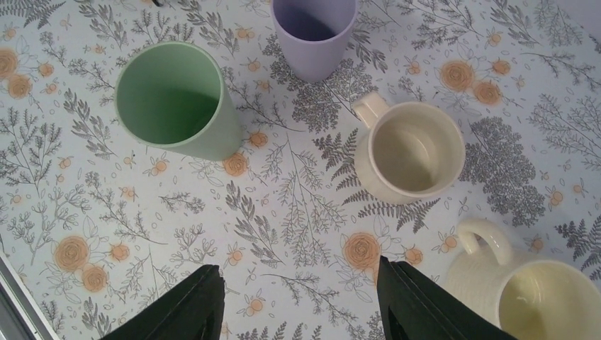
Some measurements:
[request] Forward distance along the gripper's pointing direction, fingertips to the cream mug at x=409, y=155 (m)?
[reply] 0.257 metres.
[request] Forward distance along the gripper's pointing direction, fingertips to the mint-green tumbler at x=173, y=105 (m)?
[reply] 0.231 metres.
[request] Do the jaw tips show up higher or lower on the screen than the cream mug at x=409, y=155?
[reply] Lower.
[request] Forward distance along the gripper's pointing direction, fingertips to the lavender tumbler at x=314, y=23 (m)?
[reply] 0.306 metres.
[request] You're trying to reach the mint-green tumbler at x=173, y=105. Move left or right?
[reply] Left.
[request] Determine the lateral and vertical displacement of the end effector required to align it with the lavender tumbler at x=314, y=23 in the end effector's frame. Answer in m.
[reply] Right 0.004 metres, up 0.078 metres.
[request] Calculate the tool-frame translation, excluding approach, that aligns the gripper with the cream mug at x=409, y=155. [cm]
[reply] Right 11.6 centimetres, down 6.1 centimetres.
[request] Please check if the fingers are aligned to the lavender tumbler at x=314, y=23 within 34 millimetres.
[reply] No.
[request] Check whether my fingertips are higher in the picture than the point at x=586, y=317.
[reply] Yes.
